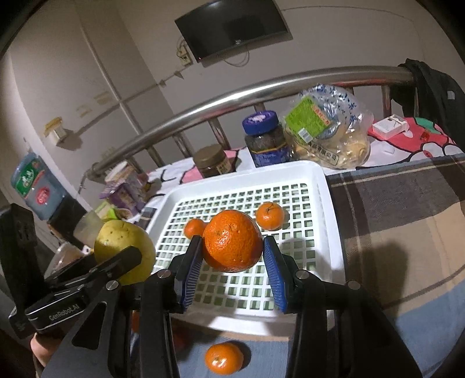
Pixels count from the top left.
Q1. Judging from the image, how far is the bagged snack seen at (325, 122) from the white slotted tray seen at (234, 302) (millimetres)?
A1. 300 mm

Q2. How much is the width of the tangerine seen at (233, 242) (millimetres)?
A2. 38 mm

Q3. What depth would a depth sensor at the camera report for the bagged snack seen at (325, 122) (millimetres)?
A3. 253 mm

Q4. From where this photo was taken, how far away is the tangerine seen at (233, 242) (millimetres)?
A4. 104 mm

